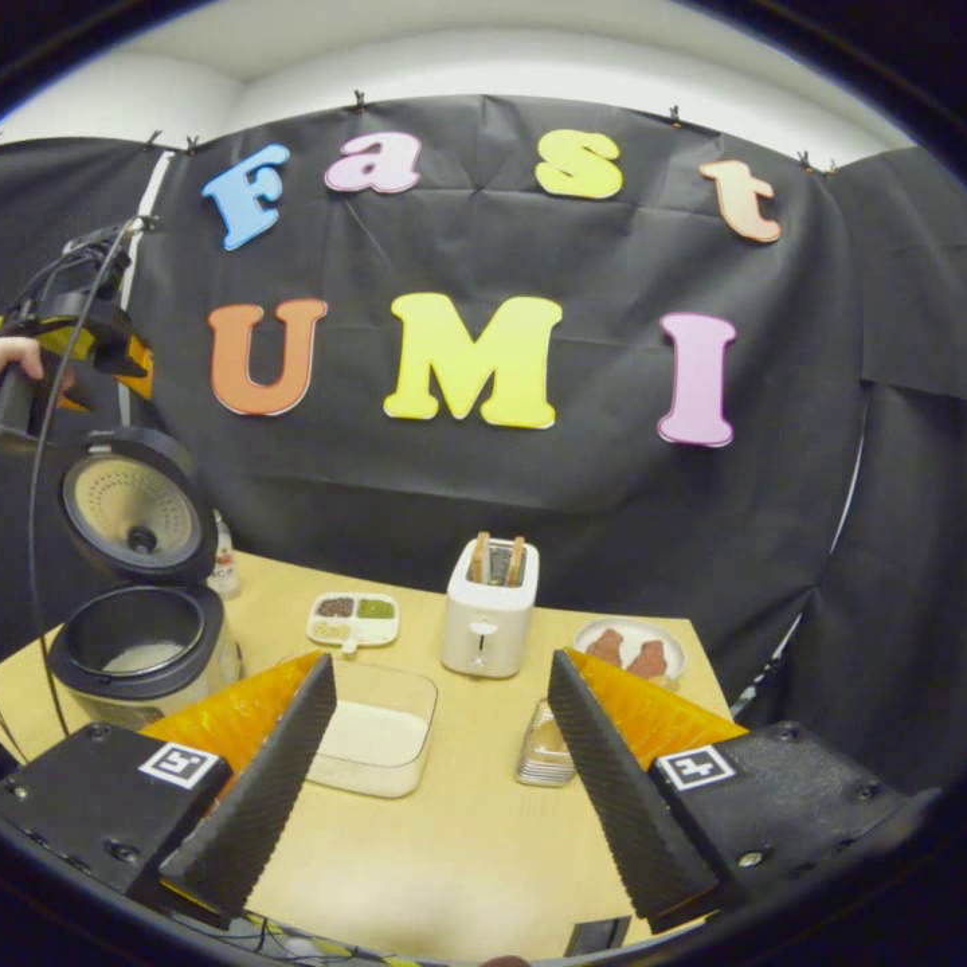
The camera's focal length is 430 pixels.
[request] Width of the white toaster at (488, 605) please. [inches]
[reply] 4.6
[request] For this image, determine the depth of the divided dish at (353, 618). [inches]
[reply] 28.6
